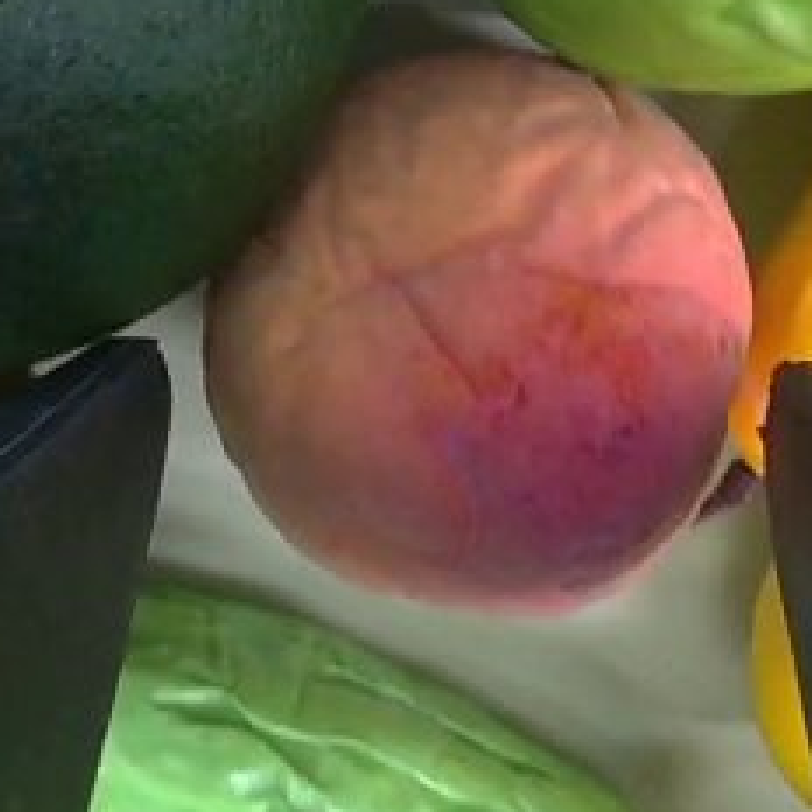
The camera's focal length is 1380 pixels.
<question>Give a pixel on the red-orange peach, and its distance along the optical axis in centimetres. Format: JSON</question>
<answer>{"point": [481, 320], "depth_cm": 13.0}</answer>
